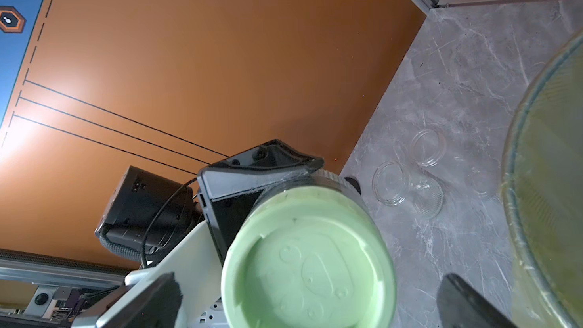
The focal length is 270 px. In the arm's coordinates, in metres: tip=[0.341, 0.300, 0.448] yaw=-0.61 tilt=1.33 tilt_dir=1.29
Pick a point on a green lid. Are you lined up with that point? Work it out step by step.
Green lid: pixel (308, 288)
Spot straight below the gripper: (383, 304)
Offset right in the picture ≈ -0.023 m
Offset up in the picture ≈ 0.006 m
Picture right, in the arm's axes = (cos(yaw), sin(yaw)) = (cos(-0.61), sin(-0.61)) = (0.820, -0.573)
Picture up, in the arm's axes = (-sin(yaw), cos(yaw)) = (0.573, 0.820)
Move = offset right × picture right + offset up × picture up = -0.023 × (0.820, -0.573) + 0.006 × (0.573, 0.820) = (-0.015, 0.018) m
Target = tip + move = (0.341, 0.300) + (-0.015, 0.018) = (0.326, 0.318) m
Length of the move = √((-0.015)² + 0.018²) = 0.023 m
Lined up (within 0.02 m)? 0.023 ≥ 0.02, so no
